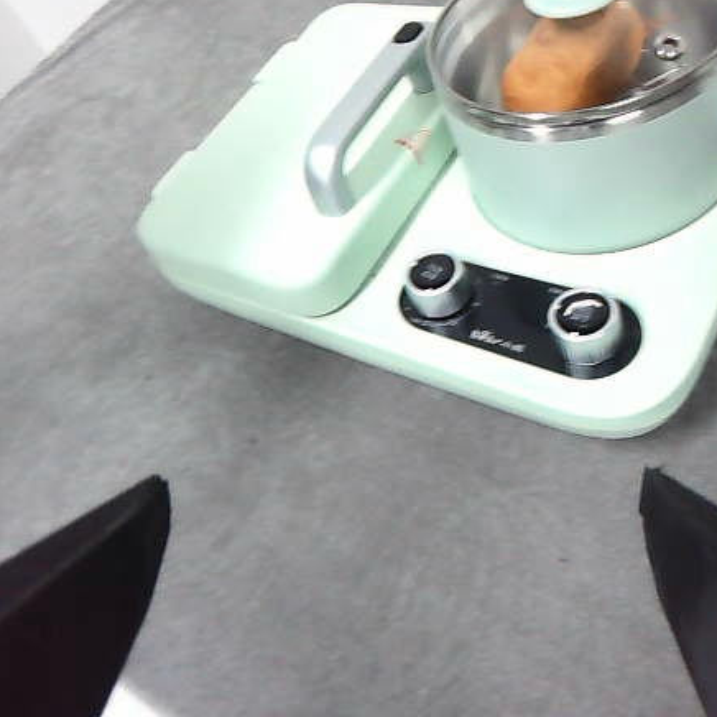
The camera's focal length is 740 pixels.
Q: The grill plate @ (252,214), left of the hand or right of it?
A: left
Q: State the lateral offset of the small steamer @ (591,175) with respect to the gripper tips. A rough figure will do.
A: 9 centimeters to the right
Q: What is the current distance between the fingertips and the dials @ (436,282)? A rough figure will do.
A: 28 centimeters
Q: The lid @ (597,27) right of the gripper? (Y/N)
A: Y
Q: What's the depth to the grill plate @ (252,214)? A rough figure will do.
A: 45 centimeters
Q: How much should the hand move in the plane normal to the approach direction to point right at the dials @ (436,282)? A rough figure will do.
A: 2 centimeters to the right, then 5 centimeters down
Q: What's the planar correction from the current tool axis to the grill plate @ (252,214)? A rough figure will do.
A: 9 centimeters to the left, then 3 centimeters down
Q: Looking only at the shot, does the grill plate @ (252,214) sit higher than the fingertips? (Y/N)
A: Y
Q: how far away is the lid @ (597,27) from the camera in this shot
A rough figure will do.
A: 36 centimeters
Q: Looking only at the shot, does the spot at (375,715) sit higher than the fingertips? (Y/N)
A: N
